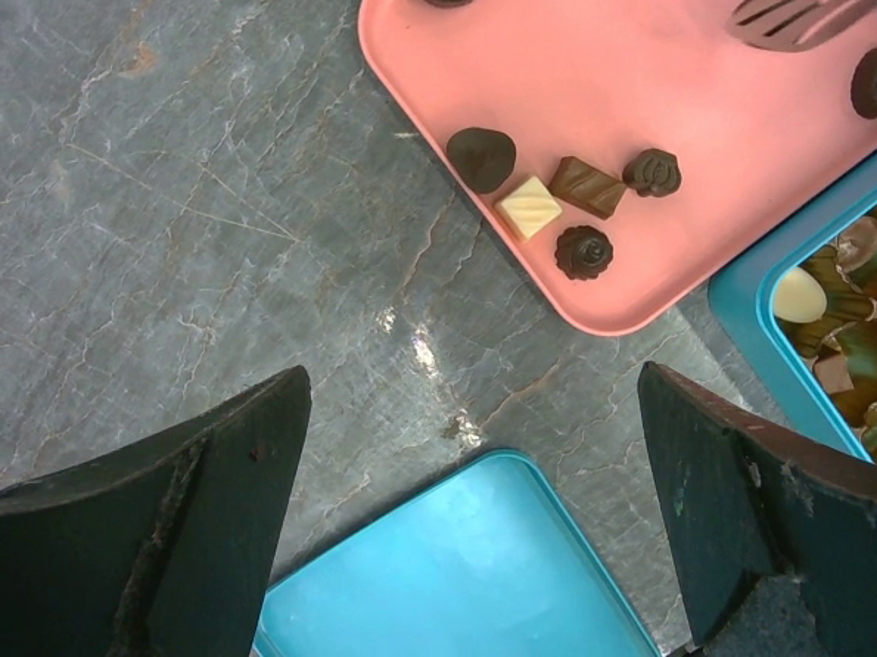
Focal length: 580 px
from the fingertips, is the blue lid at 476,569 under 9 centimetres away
no
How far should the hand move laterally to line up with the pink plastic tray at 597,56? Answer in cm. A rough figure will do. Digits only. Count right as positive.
6
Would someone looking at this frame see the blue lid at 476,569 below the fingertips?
yes
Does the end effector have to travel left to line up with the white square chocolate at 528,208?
no
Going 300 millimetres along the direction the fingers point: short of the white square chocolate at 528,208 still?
no
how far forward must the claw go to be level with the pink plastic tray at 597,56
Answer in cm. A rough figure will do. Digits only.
21
